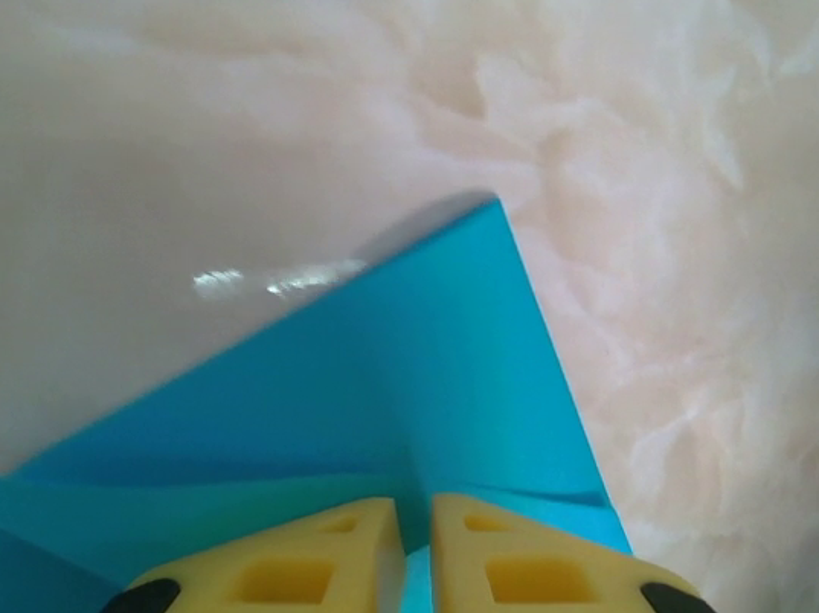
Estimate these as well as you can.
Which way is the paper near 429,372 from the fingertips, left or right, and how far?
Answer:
0.3 cm right.
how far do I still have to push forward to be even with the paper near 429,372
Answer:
1.0 cm.
